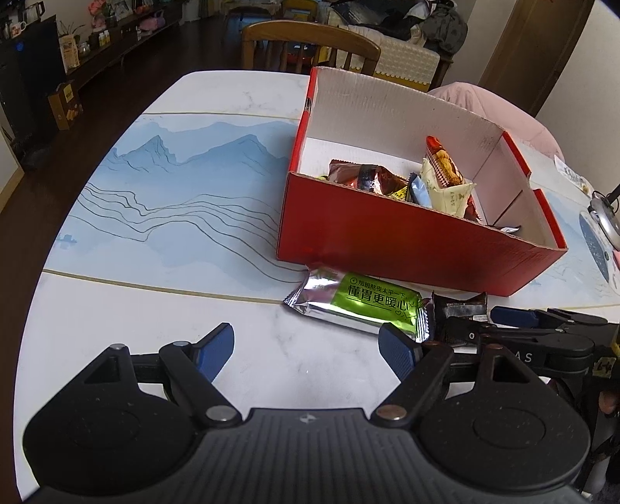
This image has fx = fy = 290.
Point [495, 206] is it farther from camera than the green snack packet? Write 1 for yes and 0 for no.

1

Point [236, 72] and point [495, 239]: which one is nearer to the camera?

Point [495, 239].

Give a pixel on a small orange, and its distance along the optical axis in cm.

I can't tell, because I don't see any small orange.

